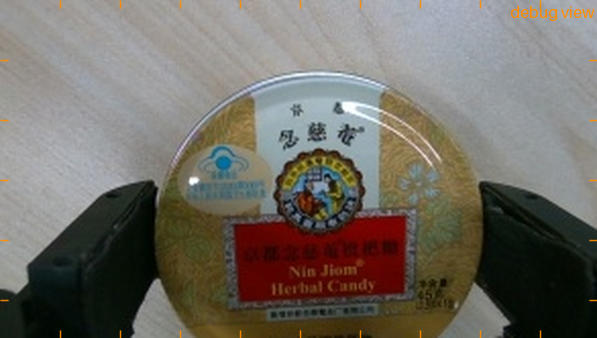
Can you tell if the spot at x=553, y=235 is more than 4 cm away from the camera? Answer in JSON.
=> {"answer": true}
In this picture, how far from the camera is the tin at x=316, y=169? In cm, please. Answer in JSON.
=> {"answer_cm": 7.4}
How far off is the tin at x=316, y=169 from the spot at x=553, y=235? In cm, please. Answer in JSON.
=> {"answer_cm": 4.0}
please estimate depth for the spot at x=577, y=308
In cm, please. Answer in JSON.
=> {"answer_cm": 6.7}
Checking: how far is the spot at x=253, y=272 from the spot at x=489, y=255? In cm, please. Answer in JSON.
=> {"answer_cm": 4.5}
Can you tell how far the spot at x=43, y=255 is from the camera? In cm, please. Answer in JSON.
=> {"answer_cm": 6.4}
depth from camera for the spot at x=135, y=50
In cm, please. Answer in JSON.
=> {"answer_cm": 10.4}
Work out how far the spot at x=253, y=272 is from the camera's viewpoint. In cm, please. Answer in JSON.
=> {"answer_cm": 7.7}
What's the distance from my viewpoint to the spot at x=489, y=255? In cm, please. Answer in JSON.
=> {"answer_cm": 8.6}
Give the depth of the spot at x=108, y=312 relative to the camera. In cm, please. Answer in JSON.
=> {"answer_cm": 6.8}
